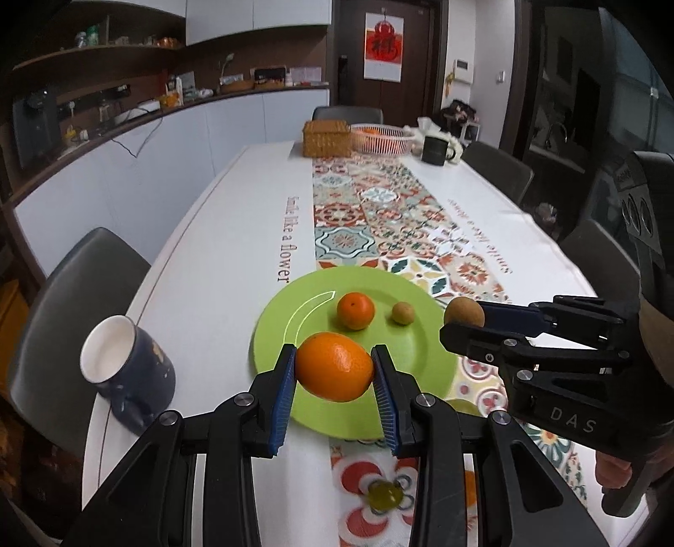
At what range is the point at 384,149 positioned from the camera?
2.574 feet

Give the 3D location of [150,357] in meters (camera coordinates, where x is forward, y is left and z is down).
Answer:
(0.189, 0.170, 0.066)

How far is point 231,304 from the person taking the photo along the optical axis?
31.9 cm

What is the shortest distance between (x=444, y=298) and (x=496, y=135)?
1895mm

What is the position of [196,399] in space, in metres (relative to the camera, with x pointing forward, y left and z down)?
(0.223, 0.143, 0.119)

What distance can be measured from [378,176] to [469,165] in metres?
0.459

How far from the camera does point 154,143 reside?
0.871 meters

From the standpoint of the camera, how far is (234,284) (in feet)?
1.133

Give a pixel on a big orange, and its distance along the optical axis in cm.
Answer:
[335, 366], 10.1 cm

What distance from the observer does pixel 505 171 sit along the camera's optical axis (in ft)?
2.156

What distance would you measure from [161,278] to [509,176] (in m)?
0.960

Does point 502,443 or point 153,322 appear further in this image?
point 153,322

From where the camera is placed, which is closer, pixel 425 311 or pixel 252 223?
pixel 425 311

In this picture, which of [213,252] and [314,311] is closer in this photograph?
[314,311]

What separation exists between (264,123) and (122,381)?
1.851 metres

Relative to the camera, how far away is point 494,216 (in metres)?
0.526

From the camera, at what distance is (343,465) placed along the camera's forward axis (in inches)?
7.38

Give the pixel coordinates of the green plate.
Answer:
[405,366]

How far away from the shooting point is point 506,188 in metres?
0.654
